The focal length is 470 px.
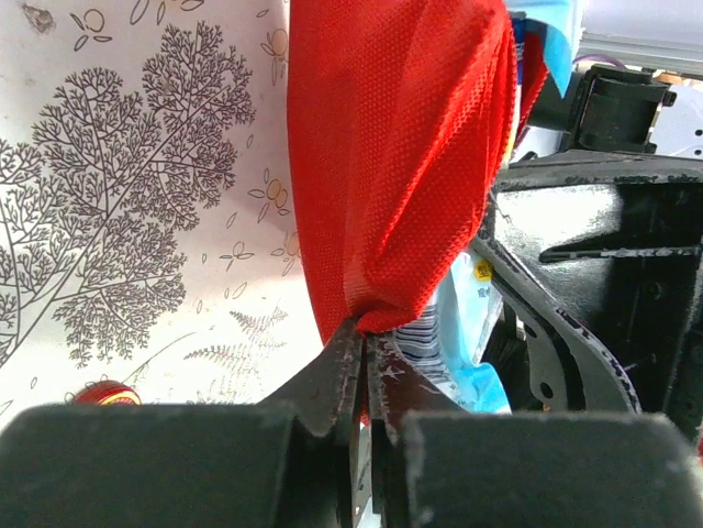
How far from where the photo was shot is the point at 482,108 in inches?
4.16

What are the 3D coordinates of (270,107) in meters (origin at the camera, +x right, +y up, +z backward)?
(-0.033, 0.065, -0.197)

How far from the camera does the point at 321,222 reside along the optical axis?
141 millimetres

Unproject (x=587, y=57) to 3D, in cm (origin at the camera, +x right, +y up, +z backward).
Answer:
(42.5, 37.1, -83.0)

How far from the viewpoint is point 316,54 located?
14.0 centimetres

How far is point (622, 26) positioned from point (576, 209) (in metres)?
0.825

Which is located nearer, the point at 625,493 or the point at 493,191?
the point at 625,493

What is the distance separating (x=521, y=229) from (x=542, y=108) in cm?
43.0

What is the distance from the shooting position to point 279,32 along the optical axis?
18.8 centimetres

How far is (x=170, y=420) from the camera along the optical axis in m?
0.034

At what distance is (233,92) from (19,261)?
0.091 m

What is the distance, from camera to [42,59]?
12.1 centimetres

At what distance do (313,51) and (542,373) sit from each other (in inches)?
5.61

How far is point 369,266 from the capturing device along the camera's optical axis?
119 millimetres

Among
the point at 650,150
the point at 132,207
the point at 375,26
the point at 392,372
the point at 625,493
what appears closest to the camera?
the point at 625,493

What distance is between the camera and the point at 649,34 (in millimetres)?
746

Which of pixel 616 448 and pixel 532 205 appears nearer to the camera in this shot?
pixel 616 448

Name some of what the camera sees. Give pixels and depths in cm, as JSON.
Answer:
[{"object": "red pouch", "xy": [397, 144], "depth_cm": 11.3}]
